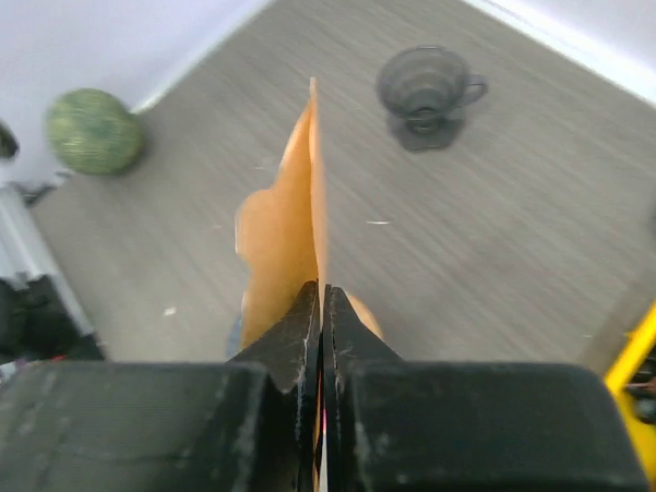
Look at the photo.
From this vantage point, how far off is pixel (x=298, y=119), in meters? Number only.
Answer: 0.610
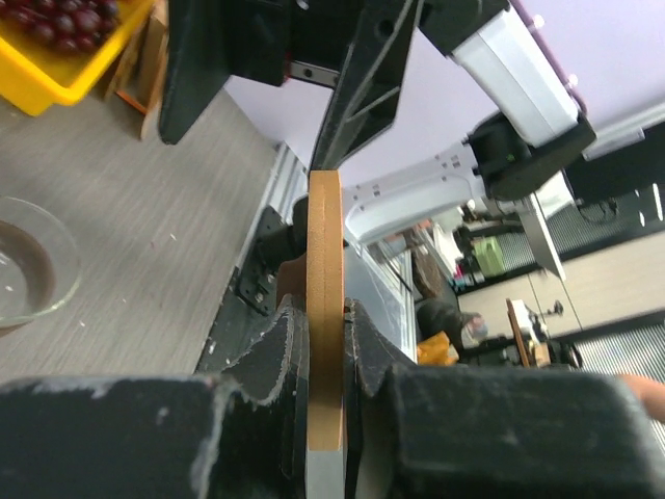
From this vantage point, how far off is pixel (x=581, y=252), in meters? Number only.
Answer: 4.157
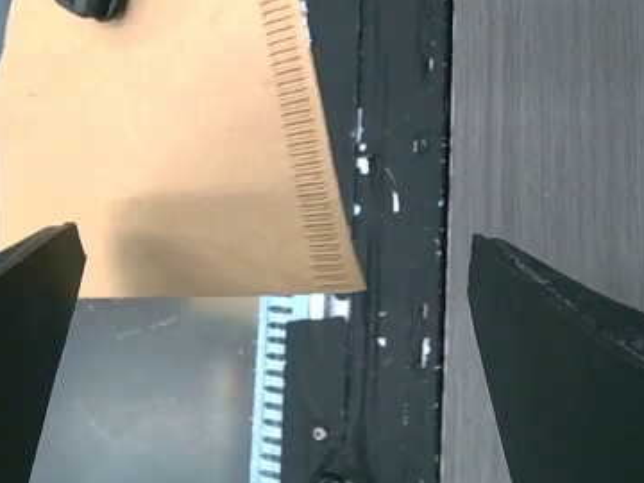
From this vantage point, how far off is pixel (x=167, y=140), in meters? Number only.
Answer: 0.143
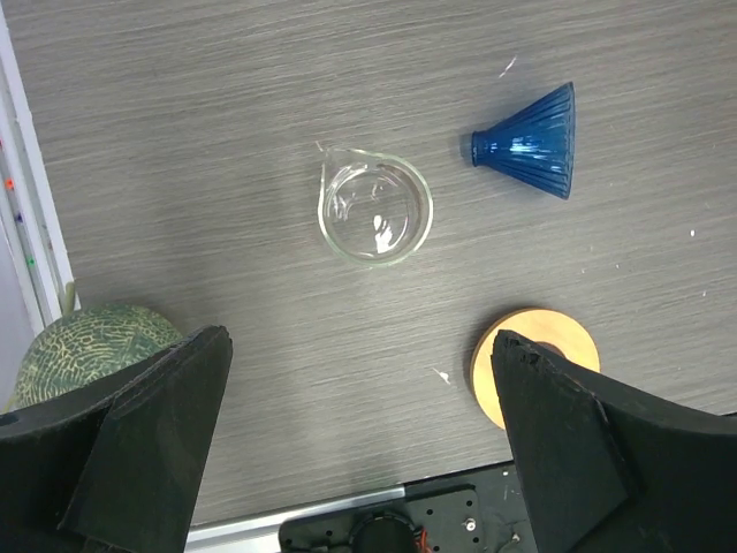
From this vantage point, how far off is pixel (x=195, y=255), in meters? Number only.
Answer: 0.413
